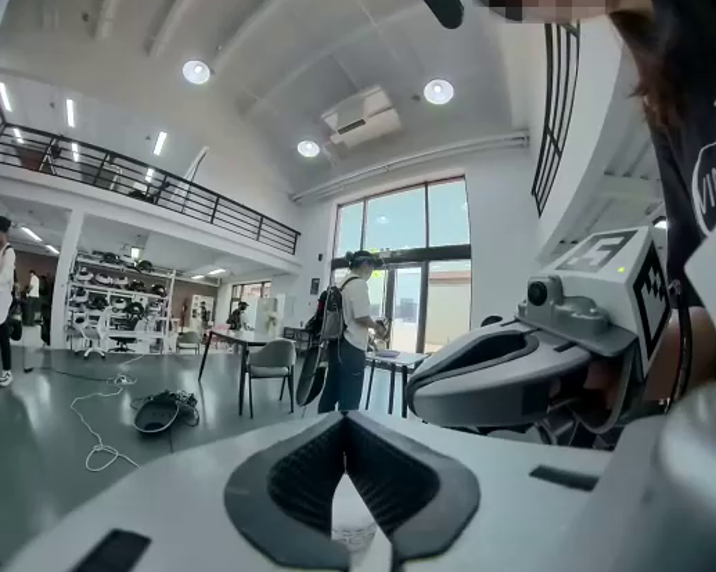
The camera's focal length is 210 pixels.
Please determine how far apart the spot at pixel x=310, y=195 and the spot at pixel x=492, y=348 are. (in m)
6.71
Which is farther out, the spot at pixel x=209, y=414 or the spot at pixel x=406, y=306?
spot at pixel x=406, y=306
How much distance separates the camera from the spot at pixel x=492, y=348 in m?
0.14
